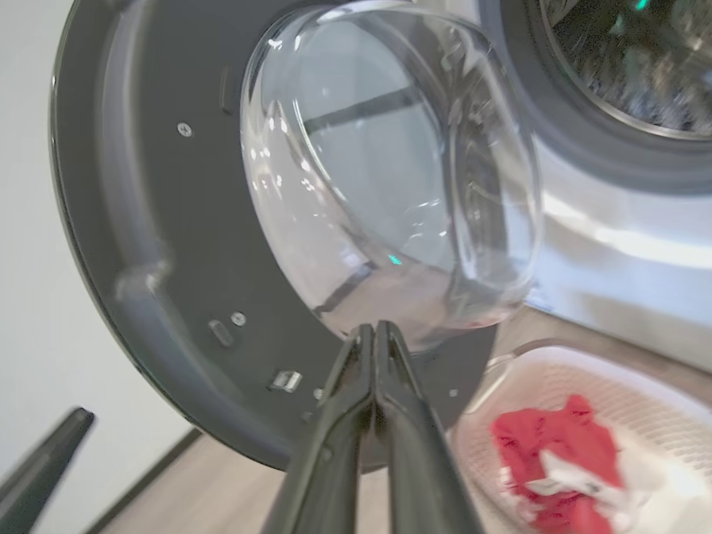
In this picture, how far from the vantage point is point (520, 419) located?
1.708ft

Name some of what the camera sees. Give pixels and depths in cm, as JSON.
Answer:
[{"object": "steel drum", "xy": [698, 57], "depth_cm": 28.4}, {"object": "clothes", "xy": [555, 462], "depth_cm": 45.2}]

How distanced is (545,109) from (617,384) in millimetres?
350

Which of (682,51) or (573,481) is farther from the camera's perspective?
(573,481)

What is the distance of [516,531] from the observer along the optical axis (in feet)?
1.546

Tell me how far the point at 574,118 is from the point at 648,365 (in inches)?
16.26

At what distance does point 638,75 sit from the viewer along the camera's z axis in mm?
331

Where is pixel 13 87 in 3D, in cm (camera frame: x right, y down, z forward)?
(-53.9, -28.3, 60.9)

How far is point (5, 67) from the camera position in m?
0.597

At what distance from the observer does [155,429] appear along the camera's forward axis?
3.180 feet

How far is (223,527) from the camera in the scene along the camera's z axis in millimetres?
776

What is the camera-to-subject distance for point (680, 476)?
1.477 feet

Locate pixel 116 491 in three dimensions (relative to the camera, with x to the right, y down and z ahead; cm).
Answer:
(-59.4, 55.8, 96.1)

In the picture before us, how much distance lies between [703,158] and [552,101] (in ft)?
0.507

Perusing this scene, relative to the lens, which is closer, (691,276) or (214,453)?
(691,276)

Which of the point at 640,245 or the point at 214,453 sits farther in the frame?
the point at 214,453

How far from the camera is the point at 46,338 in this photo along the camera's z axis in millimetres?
765

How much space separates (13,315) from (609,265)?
0.988 m
